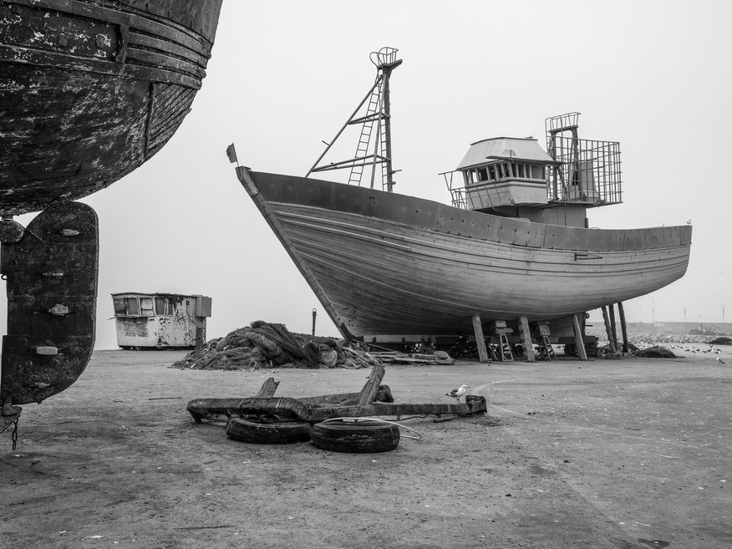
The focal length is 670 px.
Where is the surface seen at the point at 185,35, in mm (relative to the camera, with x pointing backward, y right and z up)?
(-4988, -1338, 1768)

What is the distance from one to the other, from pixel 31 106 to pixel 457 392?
5.73 m

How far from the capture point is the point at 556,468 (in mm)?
4503

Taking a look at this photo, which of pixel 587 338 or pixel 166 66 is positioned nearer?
pixel 166 66

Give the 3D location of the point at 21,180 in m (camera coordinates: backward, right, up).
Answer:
(-4.48, -2.29, 0.62)

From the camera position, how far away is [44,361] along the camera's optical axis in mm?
4562

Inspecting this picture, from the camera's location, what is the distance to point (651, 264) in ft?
71.0

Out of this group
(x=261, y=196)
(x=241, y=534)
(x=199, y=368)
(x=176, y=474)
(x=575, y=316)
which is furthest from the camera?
(x=575, y=316)

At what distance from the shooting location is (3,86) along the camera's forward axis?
12.2 ft

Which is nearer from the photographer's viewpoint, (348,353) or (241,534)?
(241,534)

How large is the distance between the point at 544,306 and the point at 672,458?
13983 mm

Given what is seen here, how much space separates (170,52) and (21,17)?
126cm

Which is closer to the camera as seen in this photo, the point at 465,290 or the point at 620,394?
the point at 620,394

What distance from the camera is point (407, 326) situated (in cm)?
1737

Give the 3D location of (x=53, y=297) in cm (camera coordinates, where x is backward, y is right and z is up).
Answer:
(-459, -213, -16)

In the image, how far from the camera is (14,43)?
3.64 meters

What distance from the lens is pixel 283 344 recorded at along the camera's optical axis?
13959 mm

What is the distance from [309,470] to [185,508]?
3.50ft

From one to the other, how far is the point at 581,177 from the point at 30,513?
2069 centimetres

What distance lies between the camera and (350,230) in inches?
585

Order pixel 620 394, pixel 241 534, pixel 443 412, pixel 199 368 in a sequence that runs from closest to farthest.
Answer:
pixel 241 534, pixel 443 412, pixel 620 394, pixel 199 368

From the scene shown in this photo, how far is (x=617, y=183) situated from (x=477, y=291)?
8.33 meters

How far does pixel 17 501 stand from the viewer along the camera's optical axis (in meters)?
3.51
